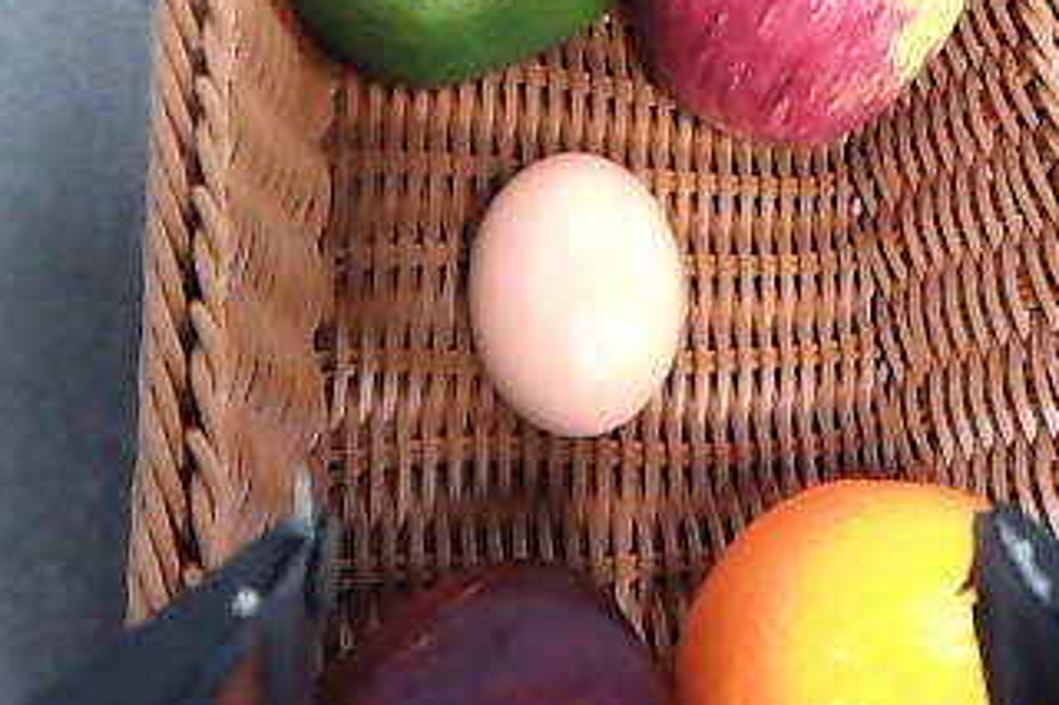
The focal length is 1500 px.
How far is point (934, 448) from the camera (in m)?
0.335
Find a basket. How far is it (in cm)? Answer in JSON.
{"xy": [911, 292], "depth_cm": 34.9}
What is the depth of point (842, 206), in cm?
36.5
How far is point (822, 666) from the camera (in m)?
0.255
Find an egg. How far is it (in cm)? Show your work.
Position in the image: (574, 263)
Edges: (577, 153), (577, 435)
Size in pixels = 435 - 153 = 282 px
Actual size ~ 5.8 cm
Distance = focal length * actual size / size in pixels = 1500 * 5.8 / 282 = 30.9 cm
